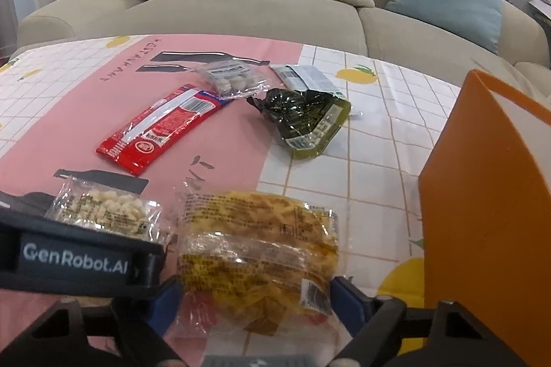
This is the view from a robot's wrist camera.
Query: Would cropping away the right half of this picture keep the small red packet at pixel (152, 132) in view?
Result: Yes.
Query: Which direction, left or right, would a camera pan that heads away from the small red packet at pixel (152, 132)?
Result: Right.
